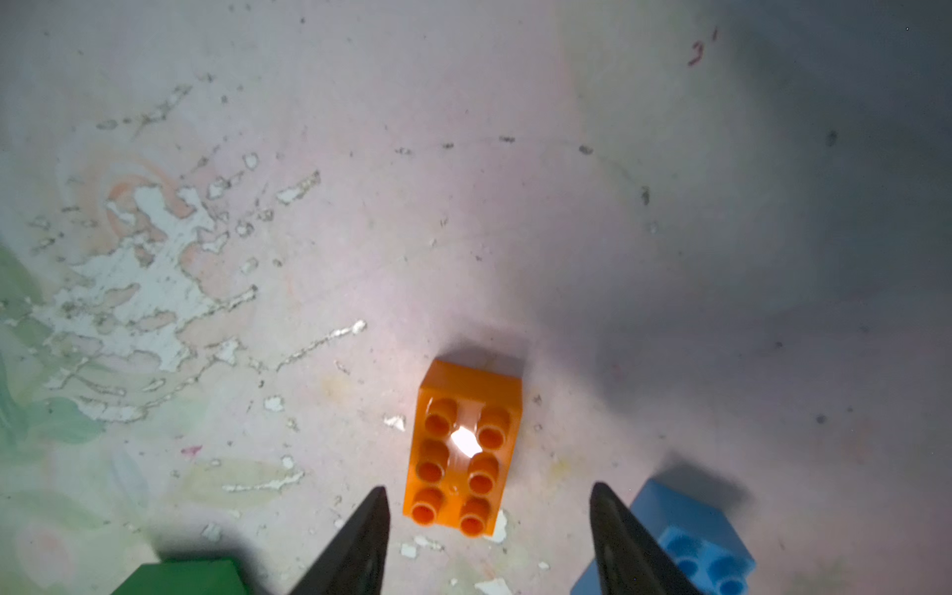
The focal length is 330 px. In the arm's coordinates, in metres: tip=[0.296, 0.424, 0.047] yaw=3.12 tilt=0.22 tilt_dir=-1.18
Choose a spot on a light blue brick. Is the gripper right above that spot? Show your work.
Light blue brick: pixel (684, 537)
Going straight down, the gripper lands at: (485, 476)
Gap right in the image ≈ 0.064 m
Gap up in the image ≈ -0.021 m
Image right, in the arm's axes = (cos(yaw), sin(yaw)) = (cos(3.12), sin(3.12)) = (-1.000, 0.022)
Image up, in the arm's axes = (-sin(yaw), cos(yaw)) = (-0.022, -1.000)
Move = gap right × image right + gap up × image up = 0.064 × (-1.000, 0.022) + (-0.021) × (-0.022, -1.000) = (-0.064, 0.022) m
Goal = tip + move = (0.296, 0.424) + (-0.064, 0.022) = (0.232, 0.446) m
Length of the move = √((-0.064)² + 0.022²) = 0.068 m
Lined up (within 0.02 m)? 0.068 ≥ 0.02, so no
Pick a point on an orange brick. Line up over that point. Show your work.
Orange brick: pixel (463, 439)
Going straight down, the gripper lands at: (485, 476)
Gap right in the image ≈ -0.007 m
Gap up in the image ≈ 0.010 m
Image right, in the arm's axes = (cos(yaw), sin(yaw)) = (cos(3.12), sin(3.12)) = (-1.000, 0.022)
Image up, in the arm's axes = (-sin(yaw), cos(yaw)) = (-0.022, -1.000)
Move = gap right × image right + gap up × image up = -0.007 × (-1.000, 0.022) + 0.010 × (-0.022, -1.000) = (0.007, -0.010) m
Goal = tip + move = (0.296, 0.424) + (0.007, -0.010) = (0.303, 0.414) m
Length of the move = √(0.007² + (-0.010)²) = 0.012 m
Already lined up (within 0.02 m)? 0.012 < 0.02, so yes
